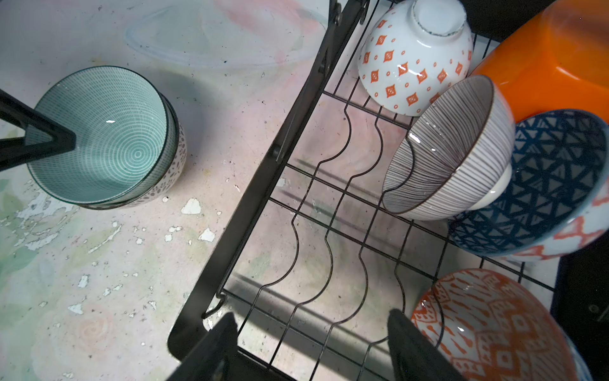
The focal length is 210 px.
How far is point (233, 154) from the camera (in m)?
0.251
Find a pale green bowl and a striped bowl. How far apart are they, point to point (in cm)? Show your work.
Pale green bowl: pixel (98, 138), depth ≈ 20.8 cm
Striped bowl: pixel (451, 148), depth ≈ 19.9 cm
Offset in the image plane ≈ 33.6 cm
Depth offset = 20.8 − 19.9 = 0.9 cm
Straight-line distance = √(offset in the image plane² + depth offset²) = √(33.6² + 0.9²) = 33.6 cm
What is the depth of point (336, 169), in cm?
24.5
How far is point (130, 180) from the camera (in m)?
0.210
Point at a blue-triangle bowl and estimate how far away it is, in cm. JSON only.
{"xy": [553, 184], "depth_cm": 18.2}
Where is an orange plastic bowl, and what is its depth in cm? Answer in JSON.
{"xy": [553, 56], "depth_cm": 15.8}
